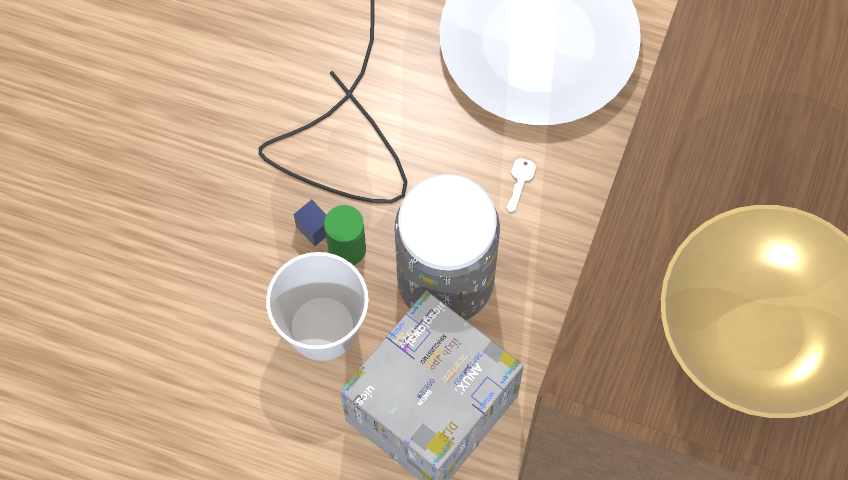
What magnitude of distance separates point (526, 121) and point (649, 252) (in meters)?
0.347

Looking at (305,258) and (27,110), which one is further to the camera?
(27,110)

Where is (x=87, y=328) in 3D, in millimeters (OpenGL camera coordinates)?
(-293, -77, -1489)

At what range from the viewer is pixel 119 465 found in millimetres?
1447

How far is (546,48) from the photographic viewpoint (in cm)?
157.7

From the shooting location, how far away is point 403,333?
138.4cm

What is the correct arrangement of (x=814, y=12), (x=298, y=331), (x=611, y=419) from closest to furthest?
(x=611, y=419), (x=814, y=12), (x=298, y=331)

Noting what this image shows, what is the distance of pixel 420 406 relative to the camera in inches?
53.66

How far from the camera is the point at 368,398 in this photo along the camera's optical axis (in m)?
1.365

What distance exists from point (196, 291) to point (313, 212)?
0.408 ft

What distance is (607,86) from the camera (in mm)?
1551

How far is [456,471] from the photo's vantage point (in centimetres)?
144.2

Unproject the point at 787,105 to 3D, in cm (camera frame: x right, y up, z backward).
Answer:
(26.6, 9.8, -125.4)

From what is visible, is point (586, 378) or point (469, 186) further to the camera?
point (469, 186)

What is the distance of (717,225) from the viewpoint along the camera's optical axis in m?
1.175

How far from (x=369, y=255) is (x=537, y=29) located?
268mm

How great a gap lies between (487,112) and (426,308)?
9.72 inches
